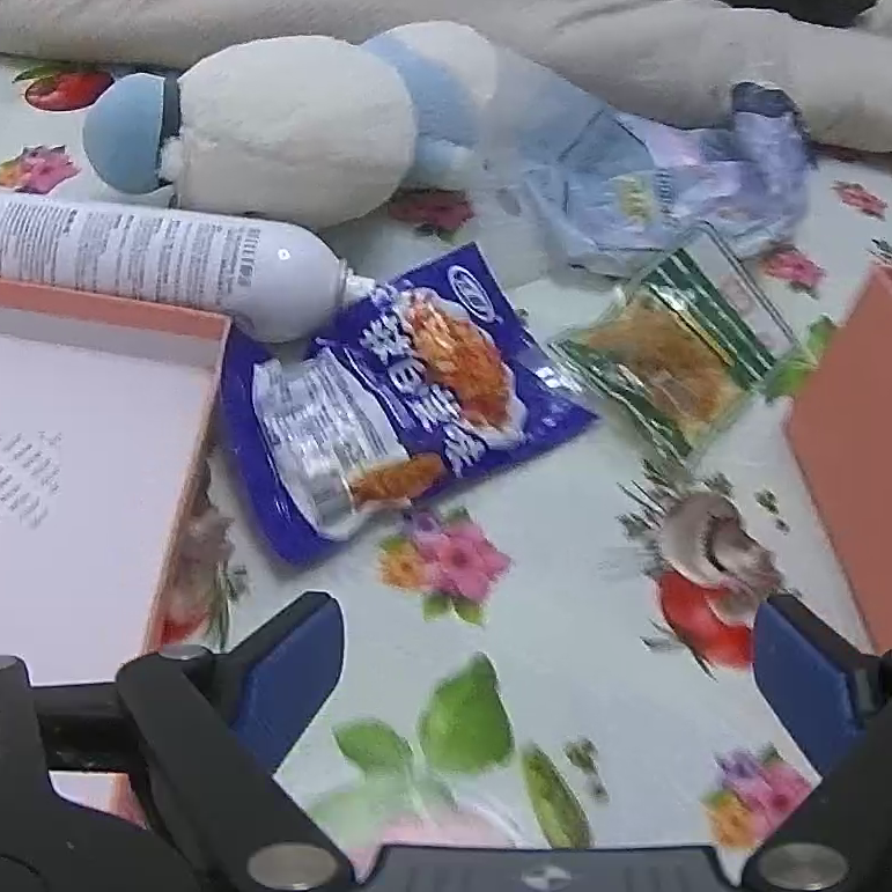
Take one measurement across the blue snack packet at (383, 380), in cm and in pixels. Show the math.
Physical size ~ 10.2 cm
Edge pixels: (348, 307), (438, 494)
Size in the image = sqrt((438 - 348)**2 + (494 - 307)**2) = 208 px
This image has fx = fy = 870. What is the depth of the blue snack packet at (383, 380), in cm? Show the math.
Depth = focal length * physical size / size in the image = 870 * 10.2 / 208 = 42.7 cm
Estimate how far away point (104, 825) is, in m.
0.059
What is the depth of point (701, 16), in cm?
68.3
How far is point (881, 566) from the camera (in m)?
0.395
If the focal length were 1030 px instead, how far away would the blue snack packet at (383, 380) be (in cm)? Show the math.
Depth = focal length * physical size / size in the image = 1030 * 10.2 / 208 = 50.5 cm
